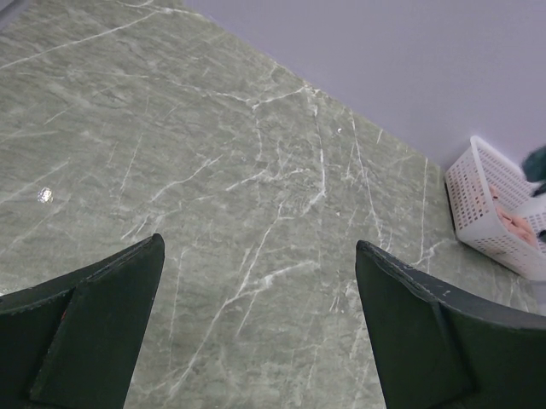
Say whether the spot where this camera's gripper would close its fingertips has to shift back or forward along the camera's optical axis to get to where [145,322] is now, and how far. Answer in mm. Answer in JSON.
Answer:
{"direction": "back", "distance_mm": 18}

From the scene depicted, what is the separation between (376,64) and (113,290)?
66.4cm

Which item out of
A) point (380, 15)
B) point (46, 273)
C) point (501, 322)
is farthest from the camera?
point (380, 15)

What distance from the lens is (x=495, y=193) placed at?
786mm

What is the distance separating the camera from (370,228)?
0.571 metres

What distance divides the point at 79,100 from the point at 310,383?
43.2 cm

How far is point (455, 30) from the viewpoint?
57.3 cm

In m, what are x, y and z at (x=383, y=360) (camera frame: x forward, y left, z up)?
(0.112, -0.038, -0.052)

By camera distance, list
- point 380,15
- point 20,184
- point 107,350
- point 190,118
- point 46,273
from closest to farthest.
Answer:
point 107,350 < point 46,273 < point 20,184 < point 190,118 < point 380,15

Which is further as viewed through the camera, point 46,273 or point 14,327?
point 46,273

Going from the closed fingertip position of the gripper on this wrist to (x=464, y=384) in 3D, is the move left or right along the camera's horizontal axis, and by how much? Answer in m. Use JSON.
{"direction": "right", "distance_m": 0.045}

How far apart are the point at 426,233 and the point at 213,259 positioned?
1.490 ft

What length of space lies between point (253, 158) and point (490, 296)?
0.565 meters

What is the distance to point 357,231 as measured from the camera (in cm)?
55.1

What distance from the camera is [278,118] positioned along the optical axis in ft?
1.888

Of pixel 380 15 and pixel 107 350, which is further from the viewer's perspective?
pixel 380 15

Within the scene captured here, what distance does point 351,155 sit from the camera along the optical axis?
2.105ft

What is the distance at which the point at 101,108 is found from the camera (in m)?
0.406

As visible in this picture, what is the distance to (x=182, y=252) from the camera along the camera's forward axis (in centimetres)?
37.6

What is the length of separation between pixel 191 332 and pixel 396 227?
423mm

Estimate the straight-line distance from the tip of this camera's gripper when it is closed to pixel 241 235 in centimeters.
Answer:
28.1

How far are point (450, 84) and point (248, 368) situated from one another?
0.636m

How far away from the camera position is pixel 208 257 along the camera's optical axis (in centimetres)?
39.1

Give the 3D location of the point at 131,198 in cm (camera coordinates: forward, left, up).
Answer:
(37.4, 15.7, 1.0)

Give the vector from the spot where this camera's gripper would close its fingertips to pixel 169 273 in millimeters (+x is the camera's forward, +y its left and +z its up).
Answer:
(209, 104, -55)

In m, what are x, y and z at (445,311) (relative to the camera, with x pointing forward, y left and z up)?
(0.074, -0.039, -0.024)

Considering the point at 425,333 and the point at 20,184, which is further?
the point at 20,184
